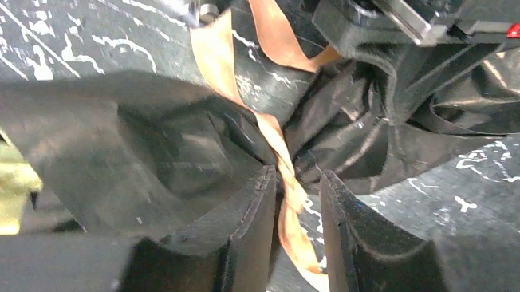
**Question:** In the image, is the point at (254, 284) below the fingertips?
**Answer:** yes

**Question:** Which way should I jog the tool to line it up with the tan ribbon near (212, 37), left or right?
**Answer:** left

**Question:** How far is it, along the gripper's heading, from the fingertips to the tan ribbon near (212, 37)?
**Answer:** around 0.097 metres

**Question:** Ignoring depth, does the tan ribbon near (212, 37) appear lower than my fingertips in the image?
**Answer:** no

